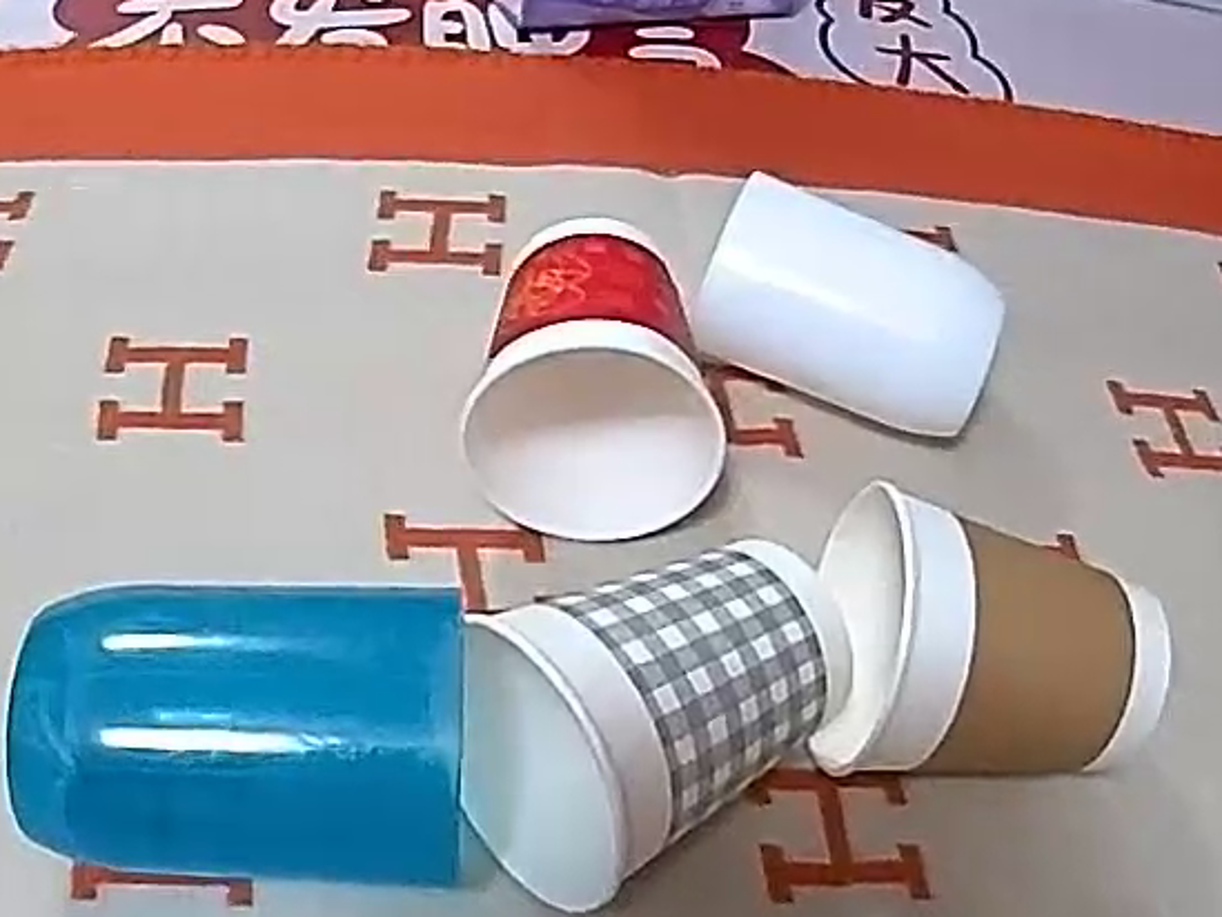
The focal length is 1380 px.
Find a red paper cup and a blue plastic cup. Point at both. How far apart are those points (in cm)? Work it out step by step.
Red paper cup: pixel (595, 432), depth ≈ 38.0 cm
Blue plastic cup: pixel (225, 733), depth ≈ 29.4 cm
Difference across the image ≈ 11.7 cm
Depth difference = 38.0 − 29.4 = 8.6 cm
Distance = √(difference across the image² + depth difference²) = √(11.7² + 8.6²) = 14.5 cm
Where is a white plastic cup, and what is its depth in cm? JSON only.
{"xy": [818, 301], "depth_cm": 39.9}
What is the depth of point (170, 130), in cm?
50.0
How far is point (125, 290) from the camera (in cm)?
44.7
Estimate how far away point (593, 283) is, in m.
0.373
